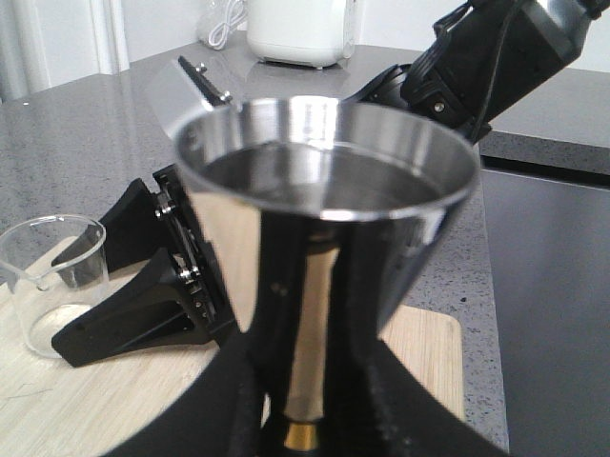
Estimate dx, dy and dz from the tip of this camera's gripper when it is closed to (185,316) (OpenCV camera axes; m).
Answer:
(-0.062, 0.022, 0.127)

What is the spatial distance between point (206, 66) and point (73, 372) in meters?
0.76

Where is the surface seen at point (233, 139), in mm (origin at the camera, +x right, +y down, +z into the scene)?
(-15, -15, 99)

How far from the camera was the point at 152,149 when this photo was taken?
540mm

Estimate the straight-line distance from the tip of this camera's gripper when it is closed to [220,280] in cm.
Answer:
12.3

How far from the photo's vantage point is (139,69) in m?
0.85

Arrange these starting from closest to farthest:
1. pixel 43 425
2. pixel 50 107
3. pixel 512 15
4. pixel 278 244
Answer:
pixel 278 244 → pixel 43 425 → pixel 512 15 → pixel 50 107

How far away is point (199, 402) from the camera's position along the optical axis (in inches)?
2.69

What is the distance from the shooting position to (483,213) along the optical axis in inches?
18.08

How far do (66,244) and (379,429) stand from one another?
0.755ft

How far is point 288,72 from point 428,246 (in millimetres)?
879

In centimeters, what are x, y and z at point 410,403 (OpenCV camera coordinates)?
(1.5, 2.9, 7.0)

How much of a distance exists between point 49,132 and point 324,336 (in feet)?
1.93

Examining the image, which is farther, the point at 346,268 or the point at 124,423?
the point at 124,423

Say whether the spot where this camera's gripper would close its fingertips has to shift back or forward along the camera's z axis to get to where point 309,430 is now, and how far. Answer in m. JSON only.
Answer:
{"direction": "back", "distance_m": 0.033}

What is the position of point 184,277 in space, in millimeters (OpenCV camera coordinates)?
(-58, 33, 227)

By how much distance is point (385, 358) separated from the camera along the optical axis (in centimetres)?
8.2

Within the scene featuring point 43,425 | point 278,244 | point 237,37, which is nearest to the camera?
point 278,244

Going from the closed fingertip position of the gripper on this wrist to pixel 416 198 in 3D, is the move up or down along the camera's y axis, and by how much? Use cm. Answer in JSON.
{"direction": "up", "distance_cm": 3.5}

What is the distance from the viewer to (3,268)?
22.1cm

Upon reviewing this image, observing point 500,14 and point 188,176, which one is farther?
point 500,14

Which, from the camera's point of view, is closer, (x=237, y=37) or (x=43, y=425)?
(x=43, y=425)

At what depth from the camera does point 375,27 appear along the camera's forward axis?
1.19 meters

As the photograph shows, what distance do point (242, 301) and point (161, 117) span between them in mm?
160

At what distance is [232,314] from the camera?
229 millimetres

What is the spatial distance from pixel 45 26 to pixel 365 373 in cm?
77.4

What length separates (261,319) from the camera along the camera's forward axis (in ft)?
0.24
